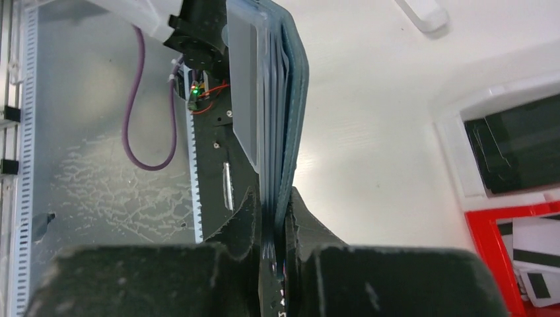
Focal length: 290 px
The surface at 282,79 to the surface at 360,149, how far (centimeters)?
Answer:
31.0 centimeters
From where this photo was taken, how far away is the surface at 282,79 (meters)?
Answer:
0.098 meters
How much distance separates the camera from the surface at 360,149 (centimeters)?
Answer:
38.8 centimeters
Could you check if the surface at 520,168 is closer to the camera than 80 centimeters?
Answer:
Yes
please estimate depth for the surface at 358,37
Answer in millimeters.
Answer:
411 millimeters
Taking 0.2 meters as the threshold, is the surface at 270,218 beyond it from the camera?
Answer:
No
